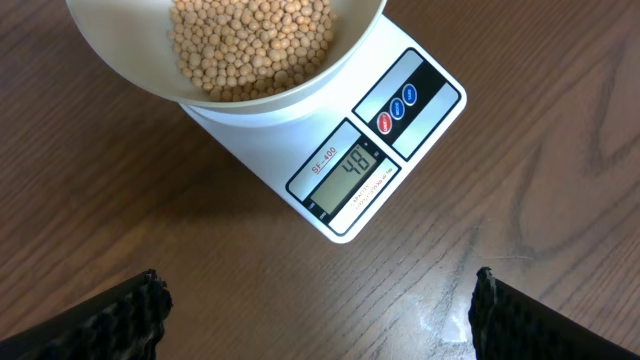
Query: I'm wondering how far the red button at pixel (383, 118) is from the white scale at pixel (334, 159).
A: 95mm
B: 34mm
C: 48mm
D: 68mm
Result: C
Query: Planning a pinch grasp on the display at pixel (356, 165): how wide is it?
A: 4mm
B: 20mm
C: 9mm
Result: B
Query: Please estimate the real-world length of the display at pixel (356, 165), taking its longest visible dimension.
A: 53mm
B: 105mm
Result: A
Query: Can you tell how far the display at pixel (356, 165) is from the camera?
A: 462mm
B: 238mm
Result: B
